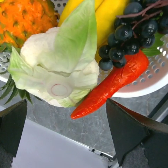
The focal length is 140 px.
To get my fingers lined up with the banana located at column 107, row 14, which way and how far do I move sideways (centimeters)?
Right: 5.0 cm
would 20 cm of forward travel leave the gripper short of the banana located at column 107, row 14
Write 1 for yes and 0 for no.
0
